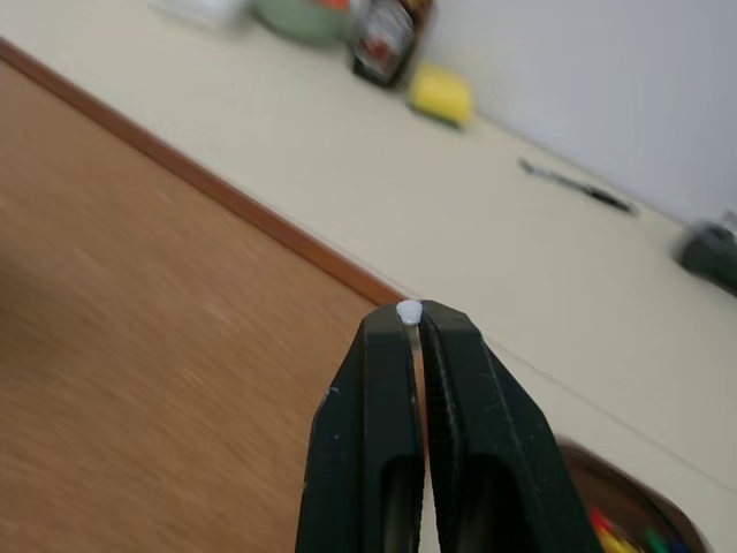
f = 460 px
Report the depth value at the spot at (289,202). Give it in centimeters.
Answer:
31.1 cm.
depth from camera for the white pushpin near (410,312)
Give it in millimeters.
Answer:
92 mm.
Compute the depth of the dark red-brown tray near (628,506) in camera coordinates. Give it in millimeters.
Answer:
204 mm.
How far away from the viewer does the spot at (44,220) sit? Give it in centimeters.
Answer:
21.3 cm.
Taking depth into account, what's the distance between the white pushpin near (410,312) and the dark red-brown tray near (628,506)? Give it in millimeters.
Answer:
185 mm.
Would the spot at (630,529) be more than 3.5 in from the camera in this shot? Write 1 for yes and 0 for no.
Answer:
1
